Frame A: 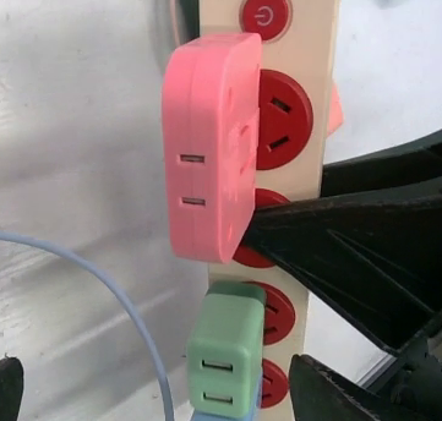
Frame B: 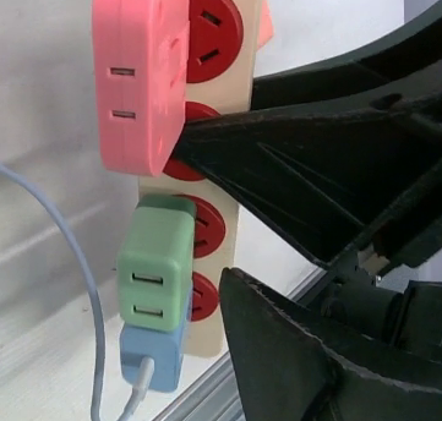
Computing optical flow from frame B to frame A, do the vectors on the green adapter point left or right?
right

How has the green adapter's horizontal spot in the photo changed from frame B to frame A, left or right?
right

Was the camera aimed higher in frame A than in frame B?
yes

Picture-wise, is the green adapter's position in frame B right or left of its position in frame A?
left

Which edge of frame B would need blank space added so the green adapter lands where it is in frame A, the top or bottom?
top

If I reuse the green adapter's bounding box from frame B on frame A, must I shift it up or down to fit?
down

